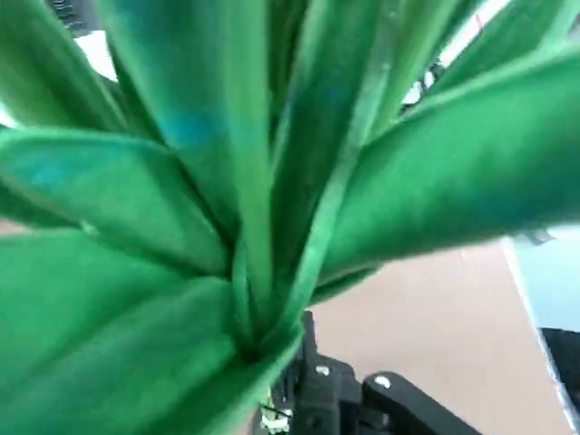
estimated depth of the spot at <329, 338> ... 60 cm
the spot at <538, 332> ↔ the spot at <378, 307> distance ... 30 cm
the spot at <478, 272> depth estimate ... 66 cm
